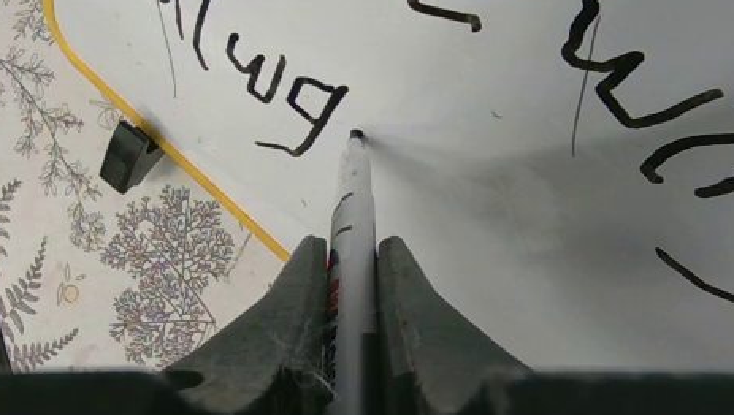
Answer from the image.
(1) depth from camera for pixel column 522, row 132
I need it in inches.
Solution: Close to 6.2 in.
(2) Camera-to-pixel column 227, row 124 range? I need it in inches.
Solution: It's about 9.1 in away.
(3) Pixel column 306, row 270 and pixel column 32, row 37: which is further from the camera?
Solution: The more distant is pixel column 32, row 37.
